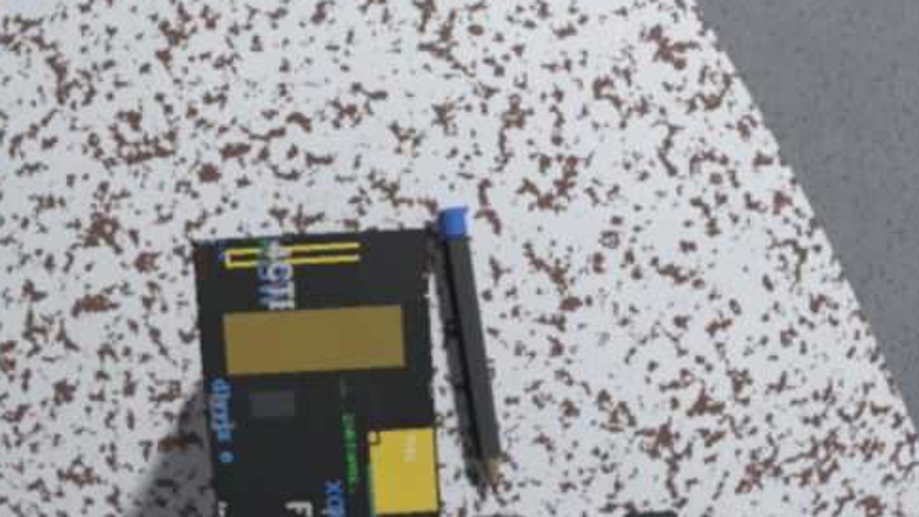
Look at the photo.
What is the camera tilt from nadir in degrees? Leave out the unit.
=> 5
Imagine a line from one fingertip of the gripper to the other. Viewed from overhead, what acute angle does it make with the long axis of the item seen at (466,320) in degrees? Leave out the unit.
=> 82
